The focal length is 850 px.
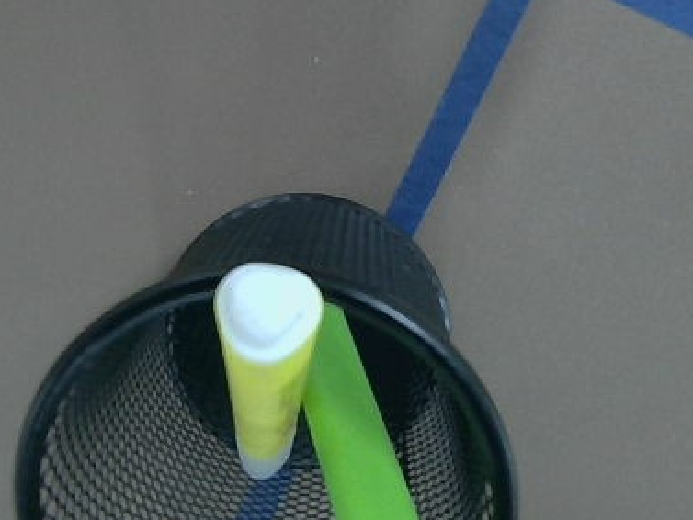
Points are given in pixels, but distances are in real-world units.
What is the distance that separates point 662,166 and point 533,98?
0.131ft

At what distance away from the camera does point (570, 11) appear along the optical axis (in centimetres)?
22.1

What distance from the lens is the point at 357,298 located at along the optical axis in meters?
0.142

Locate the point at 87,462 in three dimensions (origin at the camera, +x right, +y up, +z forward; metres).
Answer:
(-0.054, -0.042, 0.178)

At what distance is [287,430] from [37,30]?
5.14 inches

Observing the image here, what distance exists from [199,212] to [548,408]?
0.115 meters

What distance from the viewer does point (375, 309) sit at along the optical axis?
14.1cm

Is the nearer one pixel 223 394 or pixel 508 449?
pixel 508 449

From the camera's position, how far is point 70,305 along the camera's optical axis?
24.4 cm

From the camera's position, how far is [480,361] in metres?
0.245

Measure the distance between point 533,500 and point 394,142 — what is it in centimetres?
11.5

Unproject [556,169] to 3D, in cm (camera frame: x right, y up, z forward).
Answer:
(5.7, 2.5, 23.1)

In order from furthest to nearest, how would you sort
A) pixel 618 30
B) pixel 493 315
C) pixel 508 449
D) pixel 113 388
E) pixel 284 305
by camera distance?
pixel 493 315 → pixel 618 30 → pixel 113 388 → pixel 508 449 → pixel 284 305

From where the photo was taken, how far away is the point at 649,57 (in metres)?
0.223

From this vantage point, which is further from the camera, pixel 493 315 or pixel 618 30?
pixel 493 315

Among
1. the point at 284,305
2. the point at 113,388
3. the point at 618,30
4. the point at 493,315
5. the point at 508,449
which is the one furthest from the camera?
the point at 493,315

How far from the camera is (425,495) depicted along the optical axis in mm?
199

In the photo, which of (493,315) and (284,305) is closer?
(284,305)

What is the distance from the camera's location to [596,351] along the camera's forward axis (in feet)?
0.798

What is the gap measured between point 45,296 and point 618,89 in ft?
0.556

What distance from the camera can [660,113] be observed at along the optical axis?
0.743ft

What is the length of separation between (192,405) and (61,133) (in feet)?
0.278

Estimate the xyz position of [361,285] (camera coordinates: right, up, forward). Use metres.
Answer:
(0.002, -0.004, 0.144)
